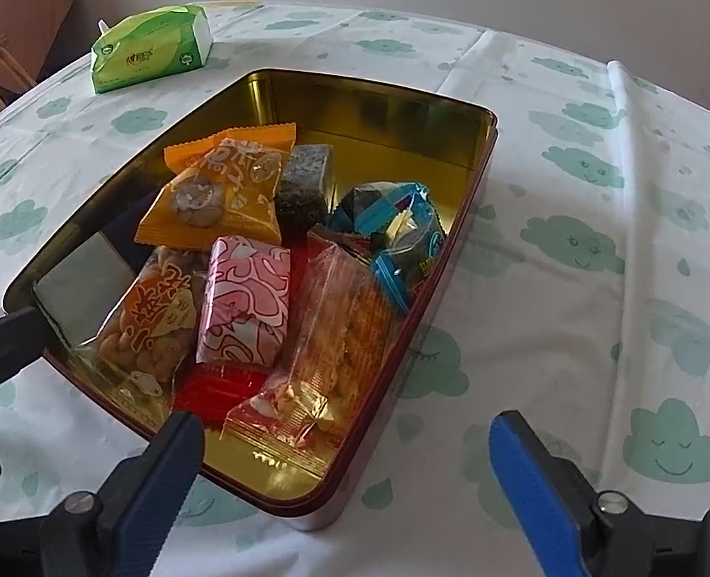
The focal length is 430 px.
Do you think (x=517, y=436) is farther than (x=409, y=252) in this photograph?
No

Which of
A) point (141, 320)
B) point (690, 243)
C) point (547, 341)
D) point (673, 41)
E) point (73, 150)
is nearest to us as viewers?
point (141, 320)

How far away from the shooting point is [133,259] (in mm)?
193

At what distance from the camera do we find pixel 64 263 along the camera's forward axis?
0.580 feet

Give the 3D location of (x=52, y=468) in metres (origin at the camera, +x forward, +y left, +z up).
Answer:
(0.153, 0.141, -0.084)

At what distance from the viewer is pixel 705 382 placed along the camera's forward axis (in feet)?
0.567

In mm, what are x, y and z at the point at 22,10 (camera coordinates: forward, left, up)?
(1274, 1571, 1345)

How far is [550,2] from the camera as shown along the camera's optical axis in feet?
2.817

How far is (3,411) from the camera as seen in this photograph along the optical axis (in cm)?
16.9

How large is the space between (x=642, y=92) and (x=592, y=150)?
20.6 cm

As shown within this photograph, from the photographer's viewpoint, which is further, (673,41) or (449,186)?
(673,41)

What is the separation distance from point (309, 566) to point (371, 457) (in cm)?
5.1

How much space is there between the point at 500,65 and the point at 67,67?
61.8cm

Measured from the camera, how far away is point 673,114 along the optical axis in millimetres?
362

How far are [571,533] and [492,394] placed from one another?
116mm

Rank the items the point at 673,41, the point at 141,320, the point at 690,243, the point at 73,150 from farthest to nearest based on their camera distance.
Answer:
the point at 673,41
the point at 73,150
the point at 690,243
the point at 141,320

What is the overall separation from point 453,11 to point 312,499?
4.120ft

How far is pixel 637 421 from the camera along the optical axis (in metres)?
0.165

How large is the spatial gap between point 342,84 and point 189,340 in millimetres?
192

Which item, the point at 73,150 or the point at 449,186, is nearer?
the point at 449,186

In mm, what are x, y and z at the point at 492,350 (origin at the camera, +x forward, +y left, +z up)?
(192, -64, -29)

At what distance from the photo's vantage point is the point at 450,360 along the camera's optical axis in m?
0.190

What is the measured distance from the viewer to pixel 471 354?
19.2 cm
